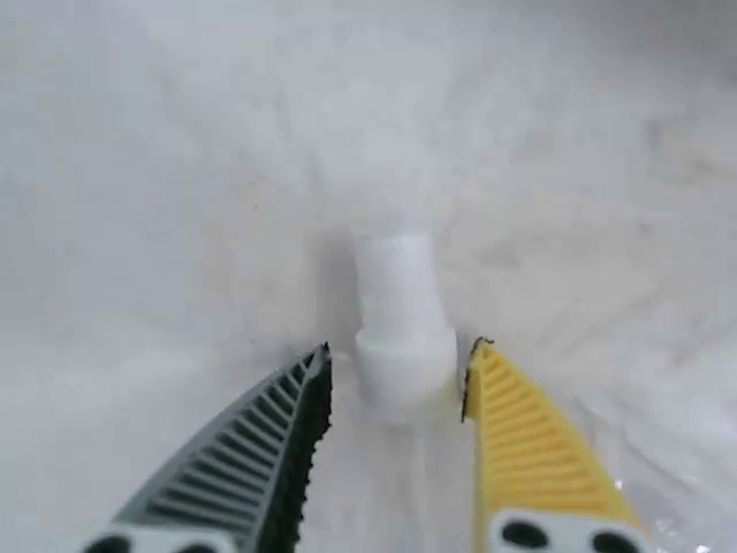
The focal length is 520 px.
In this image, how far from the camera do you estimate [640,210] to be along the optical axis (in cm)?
14.1

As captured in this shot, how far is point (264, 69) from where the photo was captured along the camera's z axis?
12.5 cm

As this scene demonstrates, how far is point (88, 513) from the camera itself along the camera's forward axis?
0.467ft

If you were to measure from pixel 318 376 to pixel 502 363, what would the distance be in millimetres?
41

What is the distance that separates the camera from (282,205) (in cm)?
13.1

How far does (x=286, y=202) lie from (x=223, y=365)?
0.046 m

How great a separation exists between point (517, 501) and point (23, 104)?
0.133 meters

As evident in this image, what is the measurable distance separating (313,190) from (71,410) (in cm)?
8.5

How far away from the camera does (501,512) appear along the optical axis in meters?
0.076

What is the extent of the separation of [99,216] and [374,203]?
0.068m

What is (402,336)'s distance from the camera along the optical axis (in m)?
0.117

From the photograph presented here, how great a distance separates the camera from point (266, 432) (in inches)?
3.81

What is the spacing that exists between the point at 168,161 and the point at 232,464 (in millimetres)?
75

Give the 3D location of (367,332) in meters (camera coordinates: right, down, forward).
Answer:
(0.000, 0.013, 0.121)

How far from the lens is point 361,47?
0.126 m

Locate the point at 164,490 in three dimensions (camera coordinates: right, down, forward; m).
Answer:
(-0.032, 0.033, 0.082)

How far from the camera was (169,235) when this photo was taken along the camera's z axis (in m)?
0.130

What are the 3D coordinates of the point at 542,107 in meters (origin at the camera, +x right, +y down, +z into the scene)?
(0.044, -0.043, 0.133)
